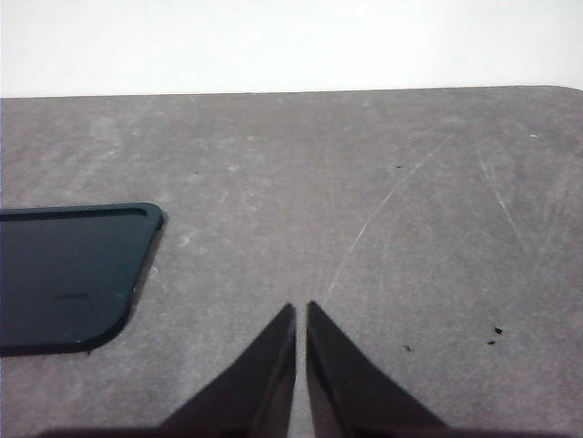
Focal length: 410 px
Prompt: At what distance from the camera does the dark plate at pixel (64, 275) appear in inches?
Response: Estimated at 12.1 inches.

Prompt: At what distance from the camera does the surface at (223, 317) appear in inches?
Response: Estimated at 10.8 inches.

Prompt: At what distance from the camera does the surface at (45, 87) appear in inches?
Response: Estimated at 26.1 inches.

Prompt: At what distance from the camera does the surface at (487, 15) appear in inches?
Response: Estimated at 25.1 inches.

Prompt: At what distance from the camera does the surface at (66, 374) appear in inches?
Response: Estimated at 9.4 inches.

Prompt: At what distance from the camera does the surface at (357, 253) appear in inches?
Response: Estimated at 13.0 inches.

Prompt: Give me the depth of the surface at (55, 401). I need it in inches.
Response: Looks like 8.8 inches.

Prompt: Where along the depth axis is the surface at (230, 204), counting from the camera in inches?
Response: Roughly 15.5 inches.

